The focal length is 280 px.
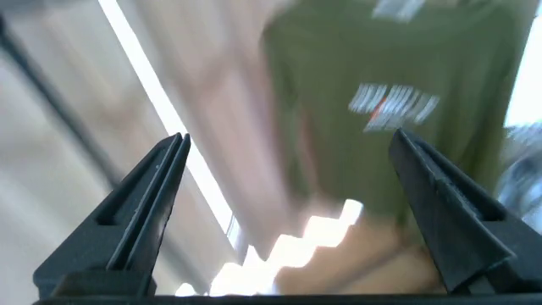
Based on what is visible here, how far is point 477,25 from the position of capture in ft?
1.10

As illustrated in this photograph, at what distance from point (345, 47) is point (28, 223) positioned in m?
0.87

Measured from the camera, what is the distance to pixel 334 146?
655 millimetres

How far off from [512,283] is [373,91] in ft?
1.50

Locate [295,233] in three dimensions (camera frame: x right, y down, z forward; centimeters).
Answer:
(11.2, 32.8, 113.0)

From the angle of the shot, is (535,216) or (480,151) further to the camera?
(535,216)

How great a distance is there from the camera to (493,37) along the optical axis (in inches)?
13.22

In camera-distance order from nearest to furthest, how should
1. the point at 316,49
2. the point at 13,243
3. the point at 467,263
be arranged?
the point at 467,263
the point at 316,49
the point at 13,243

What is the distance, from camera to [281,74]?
61.0 centimetres

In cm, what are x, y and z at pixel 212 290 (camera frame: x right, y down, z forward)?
(-22.8, 56.3, 112.9)

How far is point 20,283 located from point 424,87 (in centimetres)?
114.0

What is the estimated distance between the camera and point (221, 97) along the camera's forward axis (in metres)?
0.72

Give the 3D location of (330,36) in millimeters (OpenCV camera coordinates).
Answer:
(113, -209, 493)

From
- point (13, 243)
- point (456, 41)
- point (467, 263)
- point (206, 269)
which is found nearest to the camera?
point (467, 263)

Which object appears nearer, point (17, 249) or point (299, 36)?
point (299, 36)

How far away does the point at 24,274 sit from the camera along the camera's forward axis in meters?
0.79

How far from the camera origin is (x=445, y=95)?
1.340 feet

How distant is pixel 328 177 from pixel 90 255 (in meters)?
0.72

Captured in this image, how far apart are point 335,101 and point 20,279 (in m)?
1.00

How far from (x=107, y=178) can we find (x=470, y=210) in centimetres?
76.5

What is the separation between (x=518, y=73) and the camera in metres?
0.35

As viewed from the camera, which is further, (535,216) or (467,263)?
(535,216)

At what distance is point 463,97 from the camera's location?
15.57 inches
